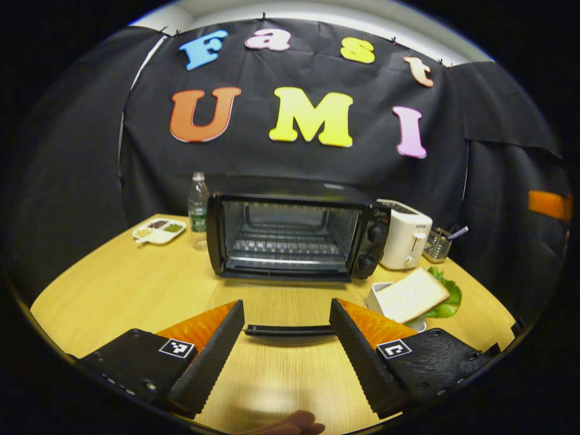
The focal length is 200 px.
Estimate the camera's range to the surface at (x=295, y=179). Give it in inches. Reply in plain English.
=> The surface at (x=295, y=179) has a depth from the camera of 30.1 inches.
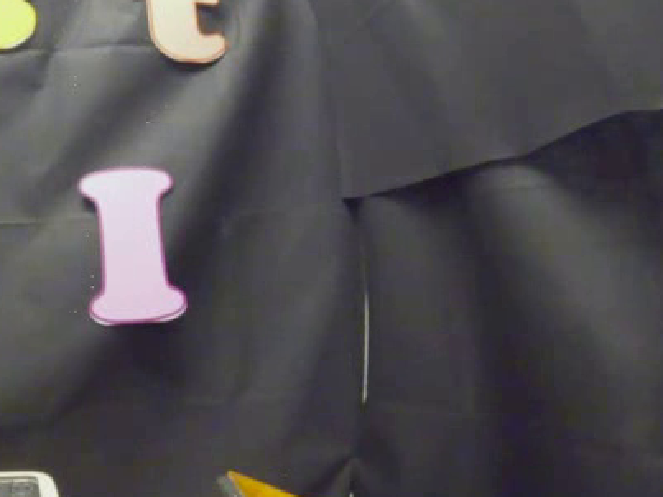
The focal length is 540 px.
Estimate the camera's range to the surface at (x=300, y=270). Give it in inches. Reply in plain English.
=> The surface at (x=300, y=270) has a depth from the camera of 40.4 inches.
